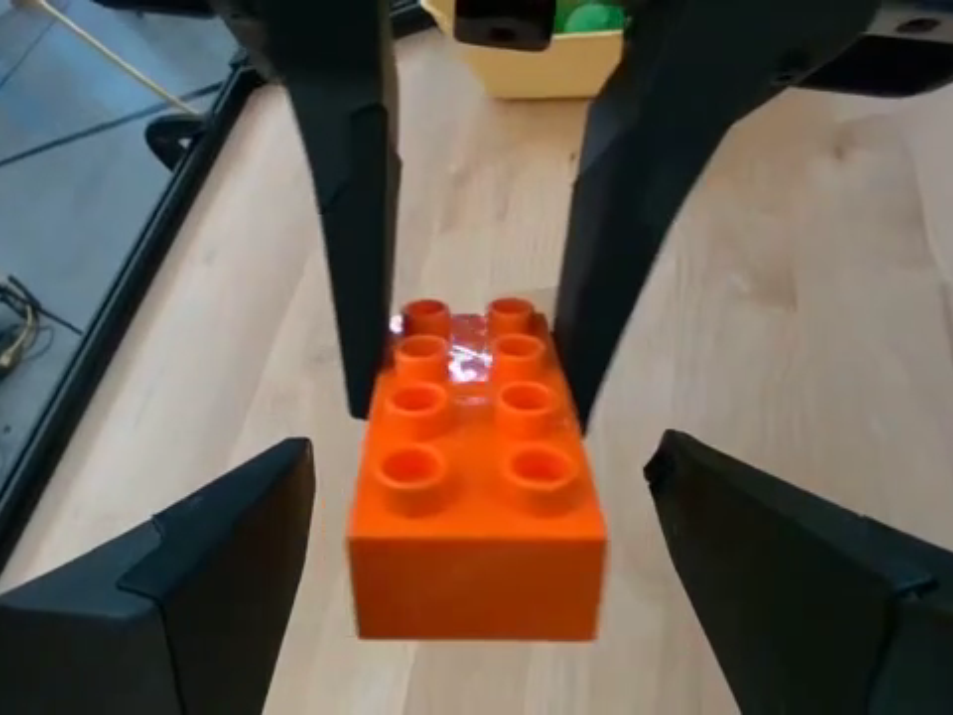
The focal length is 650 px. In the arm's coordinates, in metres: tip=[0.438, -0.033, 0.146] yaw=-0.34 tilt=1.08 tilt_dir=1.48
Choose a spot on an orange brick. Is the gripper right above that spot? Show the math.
Orange brick: at (475, 539)
Spot straight below the gripper: (485, 475)
Gap right in the image: about 0.003 m
Gap up in the image: about -0.018 m
Image right, in the arm's axes = (cos(yaw), sin(yaw)) = (cos(-0.34), sin(-0.34)) = (0.943, -0.333)
Image up, in the arm's axes = (-sin(yaw), cos(yaw)) = (0.333, 0.943)
Move = gap right * image right + gap up * image up = 0.003 * (0.943, -0.333) + (-0.018) * (0.333, 0.943) = (-0.003, -0.018) m
Goal = tip + move = (0.438, -0.033) + (-0.003, -0.018) = (0.435, -0.051) m
Length of the move = sqrt((-0.003)^2 + (-0.018)^2) = 0.018 m
Lined up (within 0.02 m)? 0.018 < 0.02, so yes
